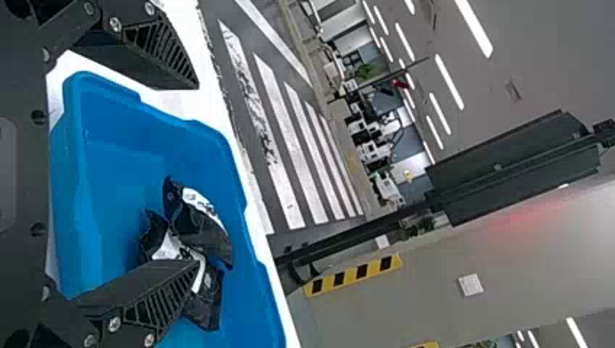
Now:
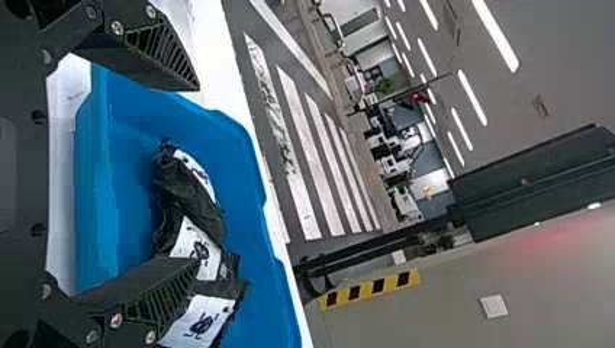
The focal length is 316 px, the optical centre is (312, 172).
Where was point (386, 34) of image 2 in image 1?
[364, 18]
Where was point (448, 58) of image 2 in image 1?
[426, 43]
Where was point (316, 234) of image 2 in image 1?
[300, 223]
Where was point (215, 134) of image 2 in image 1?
[193, 143]
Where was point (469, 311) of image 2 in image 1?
[448, 290]
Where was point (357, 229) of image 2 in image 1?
[340, 216]
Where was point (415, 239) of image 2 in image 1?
[396, 225]
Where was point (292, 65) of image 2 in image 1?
[269, 53]
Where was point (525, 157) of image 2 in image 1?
[498, 143]
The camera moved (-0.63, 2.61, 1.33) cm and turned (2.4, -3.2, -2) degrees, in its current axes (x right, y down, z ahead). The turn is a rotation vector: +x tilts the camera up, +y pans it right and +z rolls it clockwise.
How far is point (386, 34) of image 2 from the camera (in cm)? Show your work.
In image 1: (364, 18)
Lens distortion: small
Corrected for the turn = (364, 18) rotated by (-2.4, 3.2, 2) degrees = (386, 35)
Parallax in y = 35 - 34 = 1 px, too small to triangulate
Depth by eye ~ 864.2 cm
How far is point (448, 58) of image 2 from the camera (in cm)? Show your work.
In image 1: (426, 43)
Lens distortion: small
Corrected for the turn = (426, 43) rotated by (-2.4, 3.2, 2) degrees = (449, 60)
Parallax in y = 60 - 58 = 2 px, too small to triangulate
Depth by eye ~ 661.7 cm
